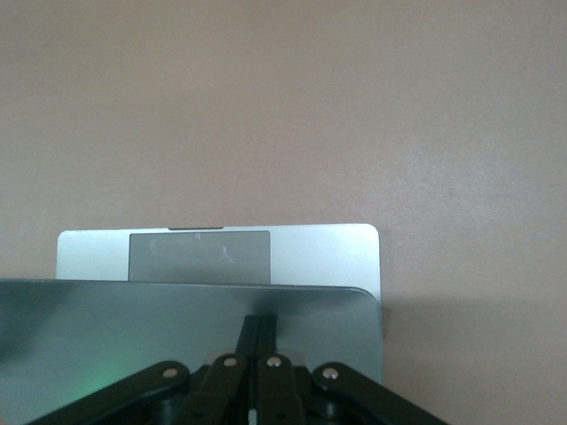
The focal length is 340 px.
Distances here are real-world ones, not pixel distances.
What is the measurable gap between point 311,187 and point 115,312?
164mm

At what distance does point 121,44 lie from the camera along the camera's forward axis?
1.132ft

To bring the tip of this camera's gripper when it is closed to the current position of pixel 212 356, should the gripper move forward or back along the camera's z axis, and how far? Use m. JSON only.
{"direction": "back", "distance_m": 0.037}

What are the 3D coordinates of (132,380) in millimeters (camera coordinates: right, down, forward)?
(-48, 52, 106)

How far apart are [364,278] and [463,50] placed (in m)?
0.187

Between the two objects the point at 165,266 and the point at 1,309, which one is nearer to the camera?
the point at 1,309

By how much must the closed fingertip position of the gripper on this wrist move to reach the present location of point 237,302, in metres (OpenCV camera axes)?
(-0.017, -0.009, 0.033)

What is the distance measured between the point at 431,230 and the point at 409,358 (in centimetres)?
9.2

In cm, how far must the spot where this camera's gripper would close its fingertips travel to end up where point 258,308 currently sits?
3.2

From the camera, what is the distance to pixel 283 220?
0.278 meters

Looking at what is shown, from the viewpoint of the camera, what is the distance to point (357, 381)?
0.106 metres

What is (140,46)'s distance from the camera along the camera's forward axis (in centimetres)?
33.8

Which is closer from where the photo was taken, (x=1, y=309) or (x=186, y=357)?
(x=186, y=357)

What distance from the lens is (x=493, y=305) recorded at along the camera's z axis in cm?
23.2

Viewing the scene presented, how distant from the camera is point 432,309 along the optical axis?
241 millimetres

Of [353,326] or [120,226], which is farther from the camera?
[120,226]

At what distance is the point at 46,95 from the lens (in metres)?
0.365

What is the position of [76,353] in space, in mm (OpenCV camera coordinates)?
(-136, 91, 221)

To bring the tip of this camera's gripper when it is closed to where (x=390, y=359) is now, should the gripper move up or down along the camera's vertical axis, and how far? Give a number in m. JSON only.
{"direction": "down", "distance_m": 0.045}

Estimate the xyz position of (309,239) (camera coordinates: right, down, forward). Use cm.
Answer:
(1.8, 2.0, 26.3)

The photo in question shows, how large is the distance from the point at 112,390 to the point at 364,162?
0.220 meters

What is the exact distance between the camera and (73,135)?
348 millimetres

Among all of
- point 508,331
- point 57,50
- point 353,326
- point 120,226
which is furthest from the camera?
point 57,50

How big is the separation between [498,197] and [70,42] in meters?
0.437

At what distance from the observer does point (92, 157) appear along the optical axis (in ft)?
1.108

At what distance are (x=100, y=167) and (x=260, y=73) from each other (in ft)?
0.594

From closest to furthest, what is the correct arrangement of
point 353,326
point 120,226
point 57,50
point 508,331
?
1. point 353,326
2. point 508,331
3. point 120,226
4. point 57,50
